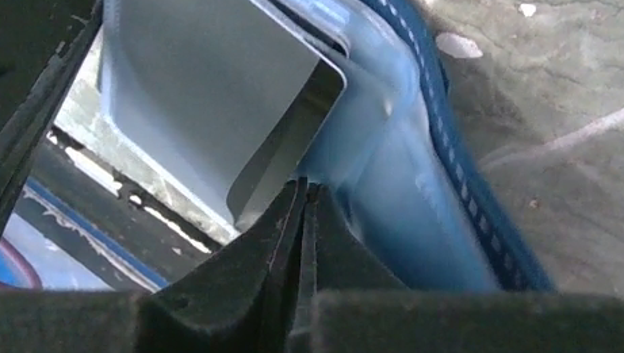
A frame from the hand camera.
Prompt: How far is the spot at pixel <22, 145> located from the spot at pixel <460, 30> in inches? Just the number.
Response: 3.7

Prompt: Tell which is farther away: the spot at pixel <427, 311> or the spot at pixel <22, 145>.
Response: spot at pixel <22, 145>

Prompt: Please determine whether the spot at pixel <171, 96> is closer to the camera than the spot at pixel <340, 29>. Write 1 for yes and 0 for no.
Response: 0

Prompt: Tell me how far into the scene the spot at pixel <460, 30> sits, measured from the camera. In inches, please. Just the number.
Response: 4.0

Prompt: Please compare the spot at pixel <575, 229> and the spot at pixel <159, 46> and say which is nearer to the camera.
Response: spot at pixel <575, 229>

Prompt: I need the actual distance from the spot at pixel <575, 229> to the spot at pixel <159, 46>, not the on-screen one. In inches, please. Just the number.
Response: 4.0

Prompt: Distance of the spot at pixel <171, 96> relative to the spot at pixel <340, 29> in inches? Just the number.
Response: 2.3

